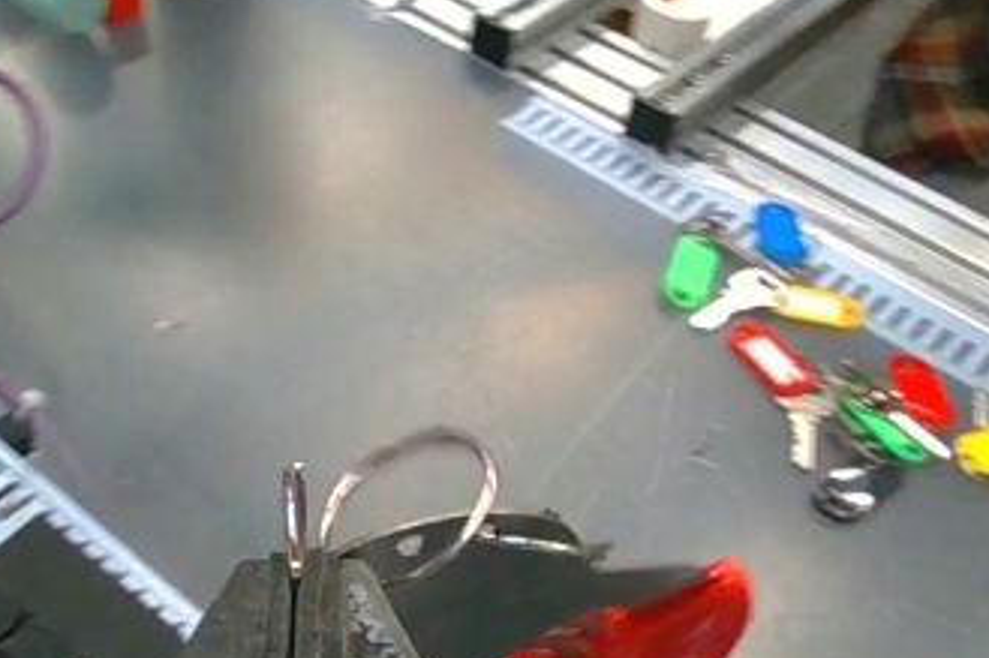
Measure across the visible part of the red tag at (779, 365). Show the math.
Real span ≈ 4.5 cm
Endpoints: (740, 326), (808, 394)
Span in pixels = √((808 − 740)² + (394 − 326)²) = 96 px
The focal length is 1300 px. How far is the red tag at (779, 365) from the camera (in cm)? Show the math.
Distance from the camera = focal length × real span / span in pixels = 1300 × 4.5 / 96 = 60.9 cm
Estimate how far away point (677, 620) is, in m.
0.191
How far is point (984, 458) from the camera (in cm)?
55.9
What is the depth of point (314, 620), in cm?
11.7
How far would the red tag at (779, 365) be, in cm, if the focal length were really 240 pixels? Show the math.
Distance from the camera = focal length × real span / span in pixels = 240 × 4.5 / 96 = 11.2 cm
